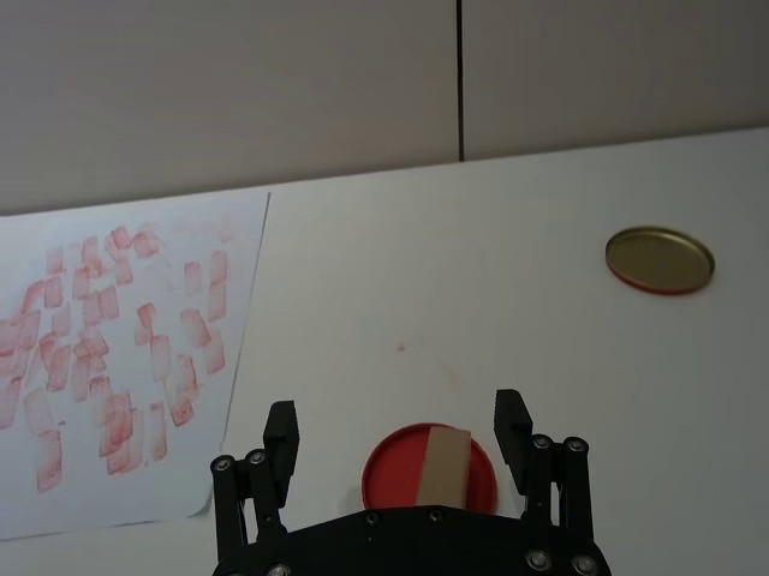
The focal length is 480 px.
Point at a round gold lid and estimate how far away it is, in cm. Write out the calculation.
Position in the image: (660, 259)
Edges: (606, 261), (714, 261)
Apparent size = 714 - 606 = 108 px
True size ≈ 6.8 cm
Distance from the camera = focal length × true size / apparent size = 480 × 6.8 / 108 = 30.2 cm
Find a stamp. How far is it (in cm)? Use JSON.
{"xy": [441, 469], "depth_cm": 21.2}
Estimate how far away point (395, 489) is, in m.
0.230
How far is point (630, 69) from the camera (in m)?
0.396
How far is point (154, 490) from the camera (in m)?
0.249
